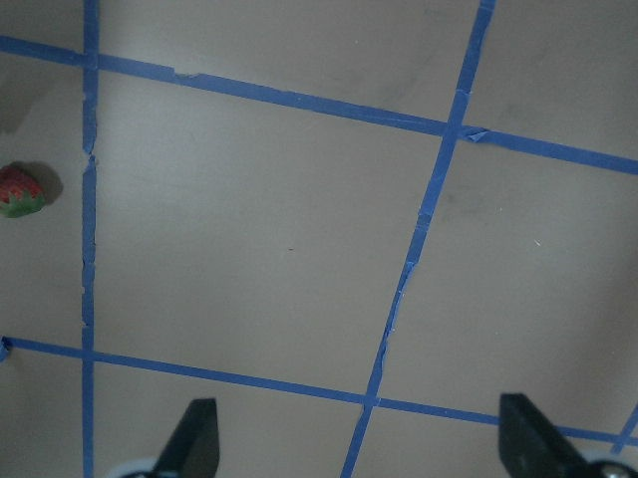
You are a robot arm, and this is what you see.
What's the z-distance of point <121, 251> from the camera?
About 35.1 cm.

Work out how far point <114, 268> is from the camera's viewpoint.
About 35.7 cm.

From where this photo was taken, how far away is point <421, 404>?
About 40.4 cm.

